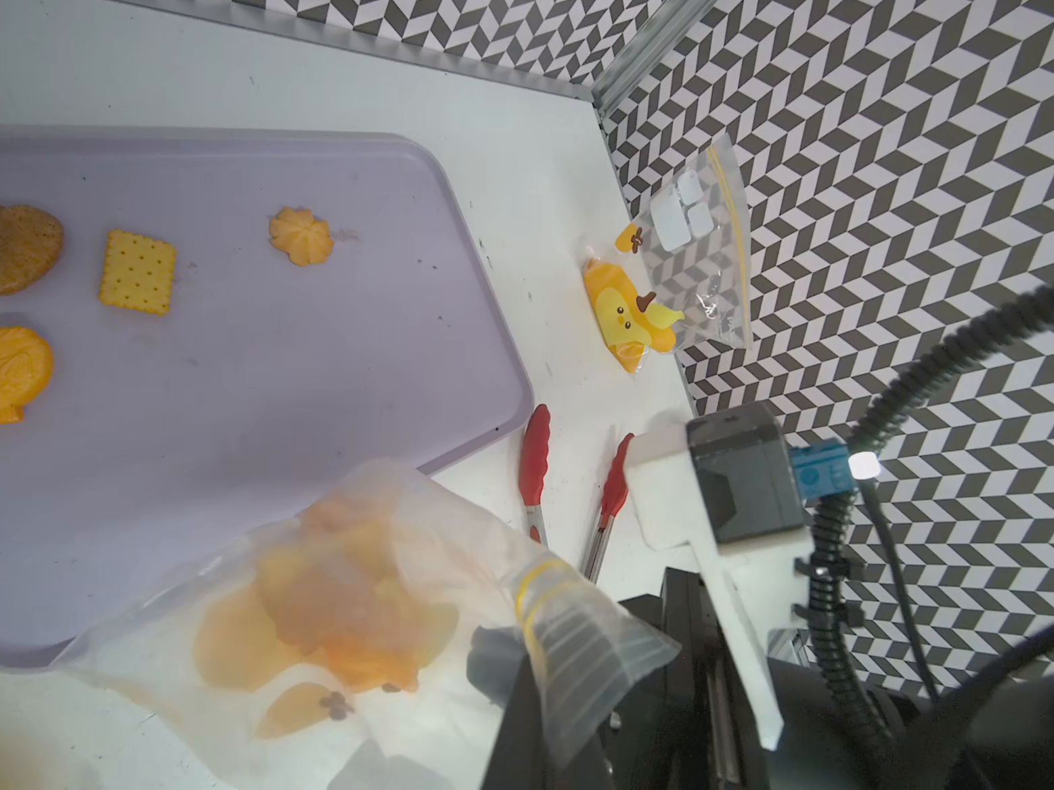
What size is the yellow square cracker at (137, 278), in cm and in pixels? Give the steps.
Actual size ~ 4.7 cm
Opposite edges: (133, 308), (144, 236)
Size in the image = sqrt((144 - 133)**2 + (308 - 236)**2) = 73 px
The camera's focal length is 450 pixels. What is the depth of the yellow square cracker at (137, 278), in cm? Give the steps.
Distance = focal length * actual size / size in the image = 450 * 4.7 / 73 = 29.0 cm
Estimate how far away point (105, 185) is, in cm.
30.9
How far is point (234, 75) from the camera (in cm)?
37.7
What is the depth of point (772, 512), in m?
0.124
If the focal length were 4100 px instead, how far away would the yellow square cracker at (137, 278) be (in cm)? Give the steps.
Distance = focal length * actual size / size in the image = 4100 * 4.7 / 73 = 264.0 cm
